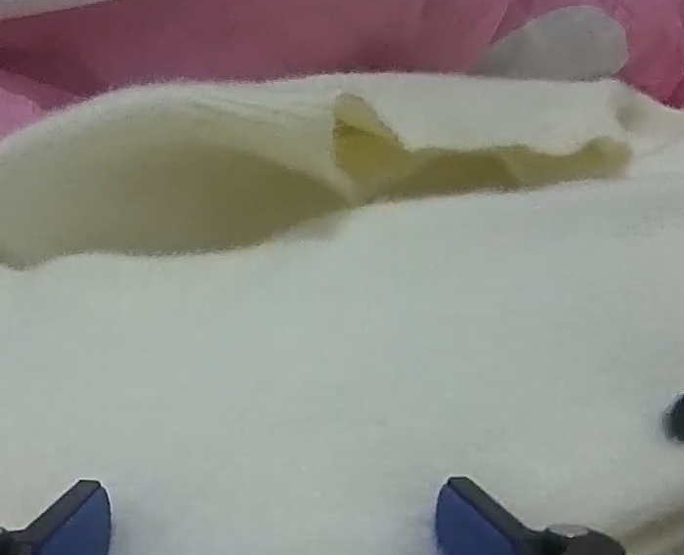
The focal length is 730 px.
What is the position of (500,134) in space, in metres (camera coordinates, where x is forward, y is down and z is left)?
(0.269, -0.054, -0.060)

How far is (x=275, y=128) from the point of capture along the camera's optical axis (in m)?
0.229

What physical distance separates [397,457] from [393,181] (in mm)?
116

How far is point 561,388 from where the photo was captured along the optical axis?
173mm

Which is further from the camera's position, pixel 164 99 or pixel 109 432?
pixel 164 99

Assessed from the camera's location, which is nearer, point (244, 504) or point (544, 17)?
point (244, 504)

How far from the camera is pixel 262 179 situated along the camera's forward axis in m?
0.239

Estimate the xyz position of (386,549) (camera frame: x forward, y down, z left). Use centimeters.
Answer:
(13.8, 5.4, -1.0)

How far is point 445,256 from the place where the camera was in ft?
0.702

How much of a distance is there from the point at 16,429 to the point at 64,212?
0.337ft

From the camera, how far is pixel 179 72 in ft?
0.890

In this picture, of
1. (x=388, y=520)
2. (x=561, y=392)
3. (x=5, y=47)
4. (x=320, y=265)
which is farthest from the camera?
(x=5, y=47)

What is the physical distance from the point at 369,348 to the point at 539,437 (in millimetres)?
50

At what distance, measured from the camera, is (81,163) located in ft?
0.777

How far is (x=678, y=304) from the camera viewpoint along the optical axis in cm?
18.5

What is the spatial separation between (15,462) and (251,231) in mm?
120

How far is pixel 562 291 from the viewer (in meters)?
0.199

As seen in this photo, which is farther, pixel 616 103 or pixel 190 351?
pixel 616 103

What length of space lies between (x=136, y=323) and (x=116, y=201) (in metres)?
0.062

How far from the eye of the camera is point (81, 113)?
0.761 feet

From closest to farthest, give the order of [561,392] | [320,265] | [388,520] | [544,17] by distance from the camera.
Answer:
[388,520] → [561,392] → [320,265] → [544,17]

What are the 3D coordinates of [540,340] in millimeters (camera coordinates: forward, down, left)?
(186, 16, -52)

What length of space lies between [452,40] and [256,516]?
0.215 meters
